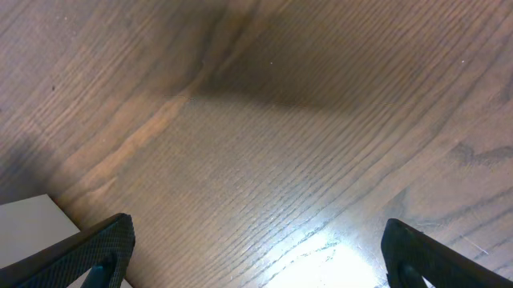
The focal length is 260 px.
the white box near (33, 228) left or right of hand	Left.
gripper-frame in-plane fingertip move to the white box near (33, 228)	Left: 196 millimetres, then down: 92 millimetres.
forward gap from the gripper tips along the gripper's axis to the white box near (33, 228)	103 millimetres.
